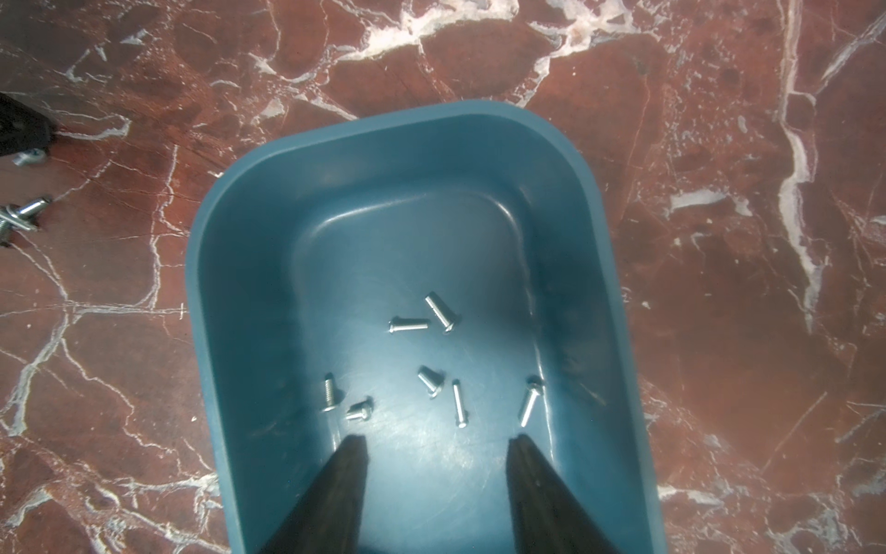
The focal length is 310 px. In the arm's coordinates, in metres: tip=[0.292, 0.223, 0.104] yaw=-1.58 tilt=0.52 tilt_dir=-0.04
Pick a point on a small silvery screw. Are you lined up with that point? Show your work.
Small silvery screw: pixel (457, 383)
Where the gripper would land: (435, 374)
Gap right in the picture ≈ 0.013 m
Gap up in the picture ≈ -0.005 m
Picture right, in the arm's axes = (cos(yaw), sin(yaw)) = (cos(-1.58), sin(-1.58)) = (-0.009, -1.000)
Picture up, in the arm's axes = (-sin(yaw), cos(yaw)) = (1.000, -0.009)
Move = gap right × picture right + gap up × picture up = 0.013 × (-0.009, -1.000) + (-0.005) × (1.000, -0.009) = (-0.005, -0.013) m
Target = tip + move = (0.292, 0.223) + (-0.005, -0.013) = (0.287, 0.210) m
Length of the move = √((-0.005)² + (-0.013)²) = 0.014 m
Lined up (within 0.02 m)? 0.014 < 0.02, so yes
